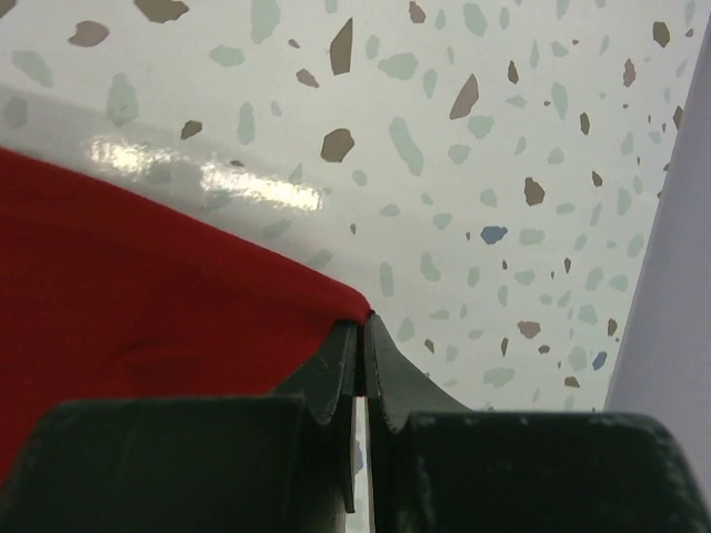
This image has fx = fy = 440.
**Question:** Which is farther away in this picture, pixel x=164, y=131 or pixel x=308, y=203?
**Answer:** pixel x=308, y=203

**Question:** What's the distance to pixel x=64, y=399 from the camera position?
**Answer:** 18.7 cm

**Question:** Report the point-to-point distance between pixel x=64, y=399 and pixel x=188, y=288.
**Answer:** 7.2 cm

**Question:** Compute the depth of pixel x=163, y=59 in camera coordinates.
**Answer:** 17.7 cm

**Question:** Judging by depth only, is pixel x=188, y=288 nearer to the viewer than pixel x=446, y=199? Write 1 for yes and 0 for no.
**Answer:** 1

